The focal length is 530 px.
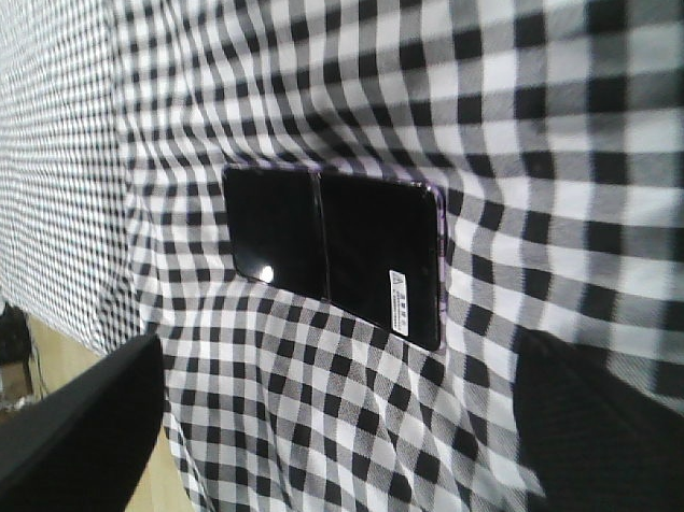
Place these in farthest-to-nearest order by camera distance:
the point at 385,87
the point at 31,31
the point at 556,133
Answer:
the point at 31,31
the point at 385,87
the point at 556,133

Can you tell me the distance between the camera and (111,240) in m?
0.672

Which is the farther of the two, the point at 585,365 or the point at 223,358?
the point at 223,358

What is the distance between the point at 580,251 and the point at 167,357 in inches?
11.38

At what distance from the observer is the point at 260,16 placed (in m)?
0.240

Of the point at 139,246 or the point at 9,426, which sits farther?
the point at 139,246

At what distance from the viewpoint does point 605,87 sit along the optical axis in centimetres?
13.8

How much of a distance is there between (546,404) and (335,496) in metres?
0.185

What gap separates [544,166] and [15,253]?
3.771 feet

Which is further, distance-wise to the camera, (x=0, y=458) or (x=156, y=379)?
(x=156, y=379)

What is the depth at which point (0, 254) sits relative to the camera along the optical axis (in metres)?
1.168

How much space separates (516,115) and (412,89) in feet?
0.138

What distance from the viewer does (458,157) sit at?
184 mm

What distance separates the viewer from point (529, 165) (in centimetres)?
16.3

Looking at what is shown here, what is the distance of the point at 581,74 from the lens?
142mm

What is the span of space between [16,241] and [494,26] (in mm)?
1116

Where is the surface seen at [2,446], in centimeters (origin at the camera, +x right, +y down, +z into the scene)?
(-4.5, 2.5, 7.1)

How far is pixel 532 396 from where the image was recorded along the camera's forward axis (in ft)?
0.368

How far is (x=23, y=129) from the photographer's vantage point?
0.925 meters

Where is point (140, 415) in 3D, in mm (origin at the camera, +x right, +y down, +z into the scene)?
(-40, 31, 106)

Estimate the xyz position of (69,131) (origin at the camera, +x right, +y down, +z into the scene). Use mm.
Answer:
(-386, -177, 754)

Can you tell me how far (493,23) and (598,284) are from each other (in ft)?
0.272

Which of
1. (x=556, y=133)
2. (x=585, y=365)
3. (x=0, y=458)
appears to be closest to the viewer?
(x=0, y=458)
